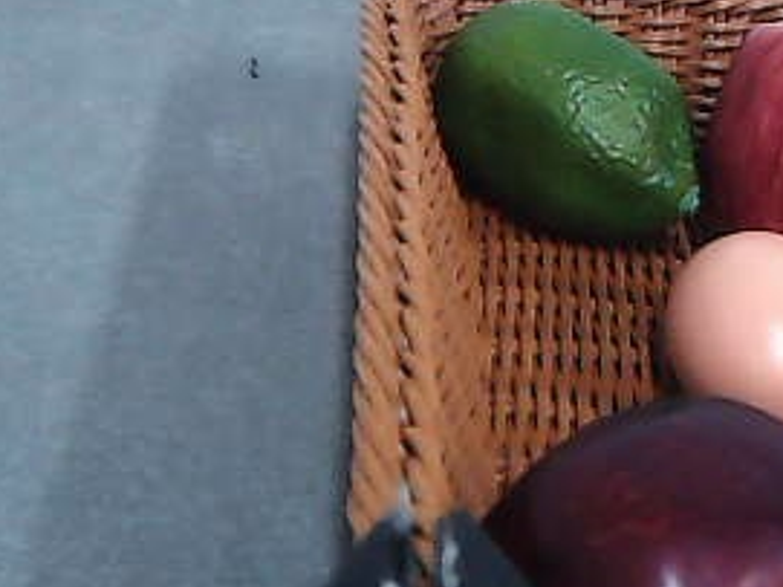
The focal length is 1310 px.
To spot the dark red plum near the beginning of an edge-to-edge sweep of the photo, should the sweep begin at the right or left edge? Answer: right
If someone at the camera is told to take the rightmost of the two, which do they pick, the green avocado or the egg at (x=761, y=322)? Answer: the egg
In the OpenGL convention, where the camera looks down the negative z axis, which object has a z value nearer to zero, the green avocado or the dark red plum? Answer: the dark red plum
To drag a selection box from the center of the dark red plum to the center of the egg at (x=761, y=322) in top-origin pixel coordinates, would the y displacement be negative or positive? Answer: negative
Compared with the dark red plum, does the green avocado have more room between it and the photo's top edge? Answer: no
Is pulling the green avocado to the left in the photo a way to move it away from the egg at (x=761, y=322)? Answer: yes
